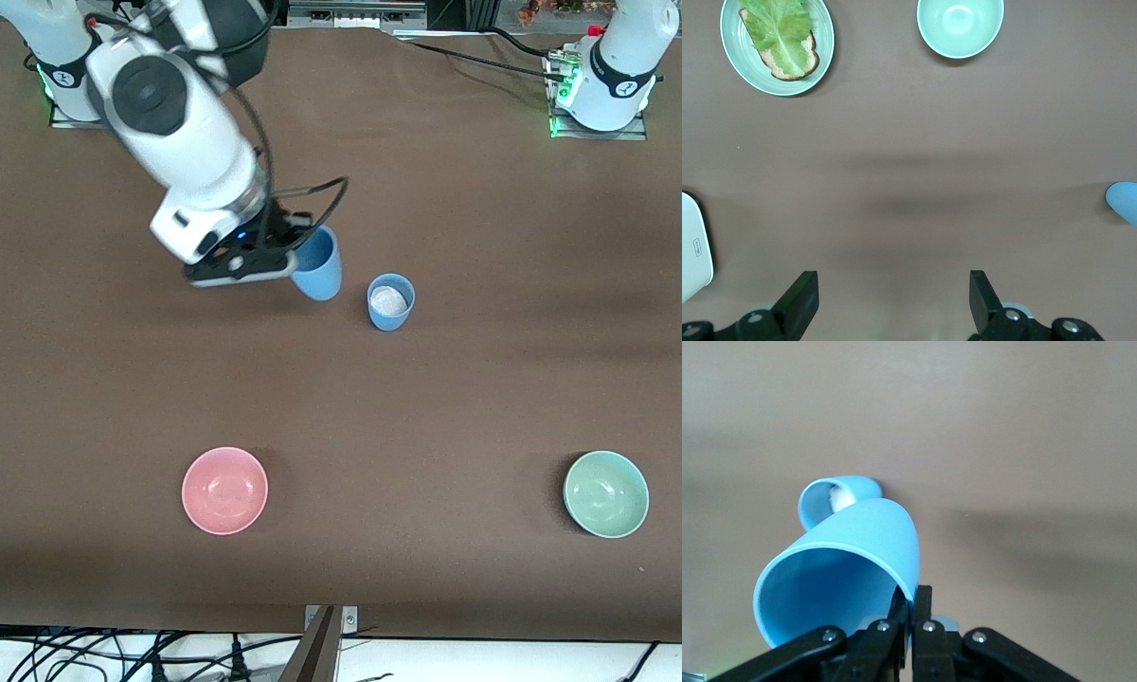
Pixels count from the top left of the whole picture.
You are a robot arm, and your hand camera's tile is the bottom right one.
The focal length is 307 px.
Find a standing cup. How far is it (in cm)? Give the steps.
Location: (827, 499)
Edge pixels: (798, 511), (871, 479)
Size in the image = √((871 − 798)² + (511 − 479)²) = 80 px
Real size ≈ 10.5 cm
Depth = focal length × real size / size in the image = 307 × 10.5 / 80 = 40.3 cm
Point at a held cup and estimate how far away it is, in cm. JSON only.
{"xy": [844, 570], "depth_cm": 21.9}
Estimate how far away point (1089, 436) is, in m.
0.38
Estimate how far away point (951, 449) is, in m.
0.42
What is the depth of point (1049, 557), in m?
0.42
